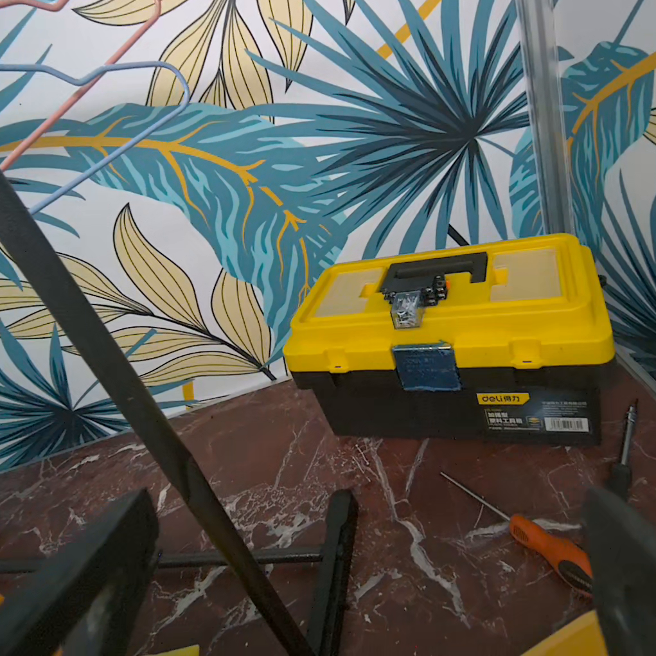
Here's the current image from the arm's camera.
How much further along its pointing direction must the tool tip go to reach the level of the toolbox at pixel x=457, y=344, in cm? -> 30.0
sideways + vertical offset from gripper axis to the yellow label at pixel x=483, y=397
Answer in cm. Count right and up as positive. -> [+13.0, -24.8]
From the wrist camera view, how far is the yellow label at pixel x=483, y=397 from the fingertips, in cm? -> 41.4
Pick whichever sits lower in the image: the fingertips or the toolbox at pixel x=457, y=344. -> the fingertips
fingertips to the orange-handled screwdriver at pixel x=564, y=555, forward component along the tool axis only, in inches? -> 6.7
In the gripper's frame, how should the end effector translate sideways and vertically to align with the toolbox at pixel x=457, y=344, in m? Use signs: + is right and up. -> [+0.093, -0.177]
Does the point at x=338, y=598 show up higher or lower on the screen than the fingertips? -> lower
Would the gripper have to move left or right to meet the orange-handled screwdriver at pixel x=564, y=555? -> right
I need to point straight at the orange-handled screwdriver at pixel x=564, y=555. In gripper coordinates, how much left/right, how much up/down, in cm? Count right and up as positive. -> [+17.2, -28.9]
